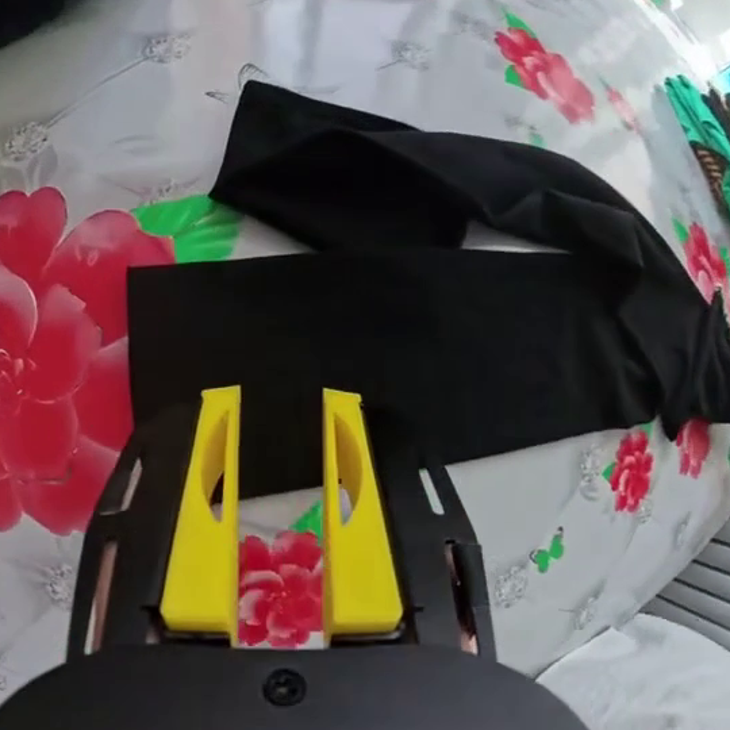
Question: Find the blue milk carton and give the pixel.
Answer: No blue milk carton in view.

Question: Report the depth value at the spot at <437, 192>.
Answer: 230mm.

